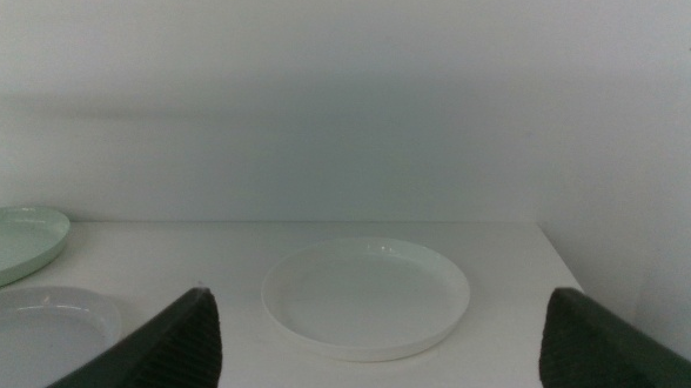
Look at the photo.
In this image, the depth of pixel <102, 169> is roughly sixty-four centimetres.
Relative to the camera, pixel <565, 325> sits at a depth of eleven centimetres.
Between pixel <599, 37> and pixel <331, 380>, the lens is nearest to pixel <331, 380>.
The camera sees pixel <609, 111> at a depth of sixty centimetres.
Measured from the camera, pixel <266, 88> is sixty centimetres away.
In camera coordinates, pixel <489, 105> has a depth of sixty centimetres.
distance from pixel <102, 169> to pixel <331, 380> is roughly forty-one centimetres
